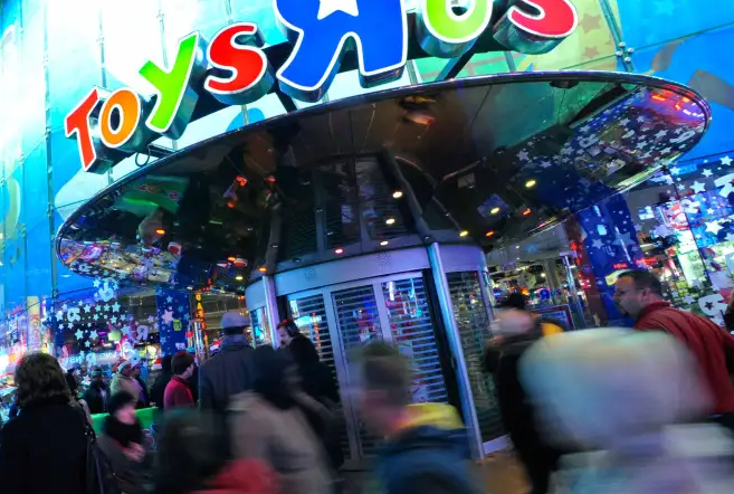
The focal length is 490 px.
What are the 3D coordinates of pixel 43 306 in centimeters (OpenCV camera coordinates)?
(-827, 152, 1241)

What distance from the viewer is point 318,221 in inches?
252

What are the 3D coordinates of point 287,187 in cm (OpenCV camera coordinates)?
(-95, -72, 584)

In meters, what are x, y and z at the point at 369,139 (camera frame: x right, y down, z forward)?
(0.02, -1.15, 5.19)

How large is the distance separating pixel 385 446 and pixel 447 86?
3.22 meters

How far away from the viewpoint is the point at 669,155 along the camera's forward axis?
694cm

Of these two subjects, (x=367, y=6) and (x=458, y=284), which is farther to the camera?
(x=458, y=284)

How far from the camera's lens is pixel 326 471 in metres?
3.22

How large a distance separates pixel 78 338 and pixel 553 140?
11.6m

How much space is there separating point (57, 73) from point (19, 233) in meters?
4.74

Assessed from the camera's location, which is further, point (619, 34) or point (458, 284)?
point (619, 34)

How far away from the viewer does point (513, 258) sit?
10.6m

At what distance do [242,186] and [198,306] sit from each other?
783cm

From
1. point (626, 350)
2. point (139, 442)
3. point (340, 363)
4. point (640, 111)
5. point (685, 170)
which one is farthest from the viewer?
point (685, 170)

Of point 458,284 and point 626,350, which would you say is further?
point 458,284

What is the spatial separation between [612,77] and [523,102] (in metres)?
0.80

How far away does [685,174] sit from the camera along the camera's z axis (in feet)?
29.3

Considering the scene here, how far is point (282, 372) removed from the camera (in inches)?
145

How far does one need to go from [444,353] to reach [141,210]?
4.29 m

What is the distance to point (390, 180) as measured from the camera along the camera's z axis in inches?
233

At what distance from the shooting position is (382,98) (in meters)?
4.18

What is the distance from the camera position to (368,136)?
5139 millimetres

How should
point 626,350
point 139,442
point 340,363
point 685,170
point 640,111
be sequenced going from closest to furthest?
point 626,350 < point 139,442 < point 640,111 < point 340,363 < point 685,170
